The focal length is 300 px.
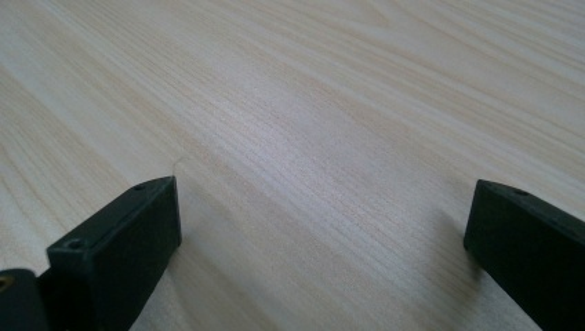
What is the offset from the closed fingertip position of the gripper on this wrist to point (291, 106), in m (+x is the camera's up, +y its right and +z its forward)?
(0.030, -0.009, 0.010)

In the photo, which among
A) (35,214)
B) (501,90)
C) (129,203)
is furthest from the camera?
(501,90)

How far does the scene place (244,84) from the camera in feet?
0.420

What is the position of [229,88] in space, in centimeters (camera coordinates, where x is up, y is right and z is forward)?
(3.2, -2.6, 12.7)

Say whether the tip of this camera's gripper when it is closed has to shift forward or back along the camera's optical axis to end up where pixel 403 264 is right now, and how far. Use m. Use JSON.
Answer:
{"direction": "back", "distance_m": 0.018}

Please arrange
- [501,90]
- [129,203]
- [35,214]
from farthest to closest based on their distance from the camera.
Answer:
1. [501,90]
2. [35,214]
3. [129,203]

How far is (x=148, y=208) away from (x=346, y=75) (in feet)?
0.325

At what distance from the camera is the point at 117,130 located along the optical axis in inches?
4.65

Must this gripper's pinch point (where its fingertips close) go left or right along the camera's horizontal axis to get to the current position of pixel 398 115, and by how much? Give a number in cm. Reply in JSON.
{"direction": "right", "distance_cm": 3.4}

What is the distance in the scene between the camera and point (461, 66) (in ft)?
0.436

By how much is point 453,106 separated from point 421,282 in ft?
0.237

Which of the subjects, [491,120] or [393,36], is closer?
[491,120]

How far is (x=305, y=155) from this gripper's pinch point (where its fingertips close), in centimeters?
1.1

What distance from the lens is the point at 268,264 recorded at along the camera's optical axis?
0.312ft

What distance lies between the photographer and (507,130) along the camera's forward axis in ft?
0.385

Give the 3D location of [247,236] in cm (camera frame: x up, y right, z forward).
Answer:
(-2.4, -1.5, 9.9)

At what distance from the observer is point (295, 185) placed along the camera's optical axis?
0.107 meters

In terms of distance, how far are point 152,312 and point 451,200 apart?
0.340 feet

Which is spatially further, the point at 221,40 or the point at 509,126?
the point at 221,40

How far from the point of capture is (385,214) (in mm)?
102

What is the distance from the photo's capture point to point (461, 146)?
0.114 metres

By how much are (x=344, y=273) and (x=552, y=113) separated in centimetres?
10.9

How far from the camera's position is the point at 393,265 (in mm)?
95

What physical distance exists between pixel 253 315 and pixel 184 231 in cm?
3.5

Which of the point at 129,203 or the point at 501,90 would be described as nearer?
the point at 129,203

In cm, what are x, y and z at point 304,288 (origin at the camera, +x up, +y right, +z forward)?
(-3.8, 0.4, 9.2)
